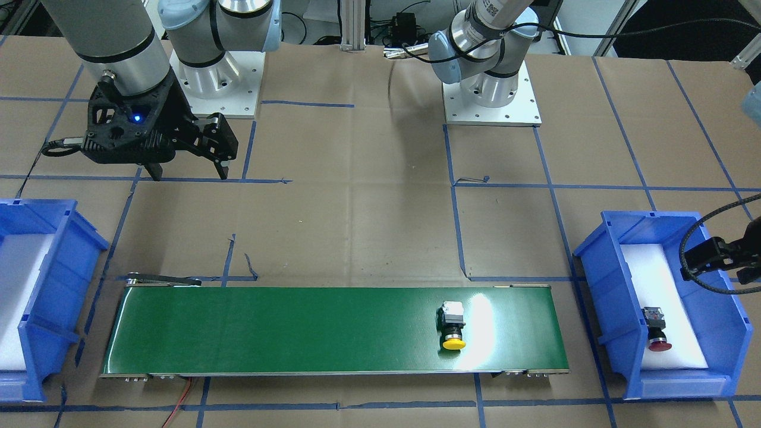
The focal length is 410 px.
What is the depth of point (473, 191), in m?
0.983
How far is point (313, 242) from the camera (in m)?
0.895
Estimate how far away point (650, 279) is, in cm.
85.7
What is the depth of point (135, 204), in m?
0.915
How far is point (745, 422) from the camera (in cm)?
75.3
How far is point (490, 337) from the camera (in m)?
0.740
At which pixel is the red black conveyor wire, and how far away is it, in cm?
(189, 378), 72.6 cm
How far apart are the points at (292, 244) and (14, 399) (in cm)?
51.7
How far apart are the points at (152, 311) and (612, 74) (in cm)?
132.1
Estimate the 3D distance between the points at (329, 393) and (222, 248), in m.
0.371
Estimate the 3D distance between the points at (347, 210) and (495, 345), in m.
0.422
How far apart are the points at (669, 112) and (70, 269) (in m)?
1.475
